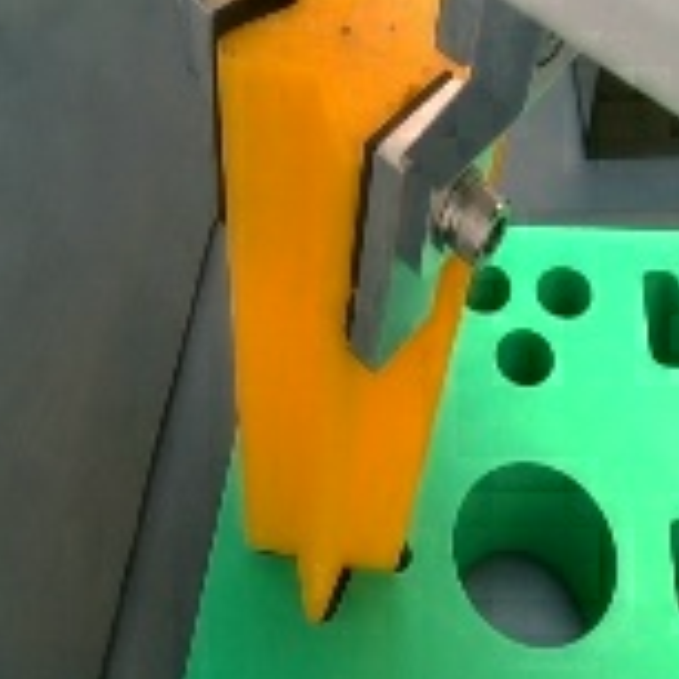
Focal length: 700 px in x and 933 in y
[request] Which is farther away in this picture, pixel column 579, row 170 or pixel column 494, row 667?
[reply] Pixel column 579, row 170.
[request] How far is pixel column 579, row 170 away from pixel column 654, row 614 (millimetres)?
[reply] Around 229 mm.
[request] How far is pixel column 659, row 148 from where the picture was taken (millimetres)?
[reply] Around 405 mm.
[request] what depth is pixel column 654, row 614 at
Measure in millimetres.
[reply] Around 227 mm.
[request] nearer the camera? pixel column 73, row 19 or pixel column 104, row 623
[reply] Pixel column 104, row 623.
[request] Pixel column 104, row 623 and pixel column 446, row 645: distance (millimetres)?
[reply] Around 146 mm.
[request] Are the camera and pixel column 446, row 645 more than 120 mm apart? (yes/no)
[reply] Yes.
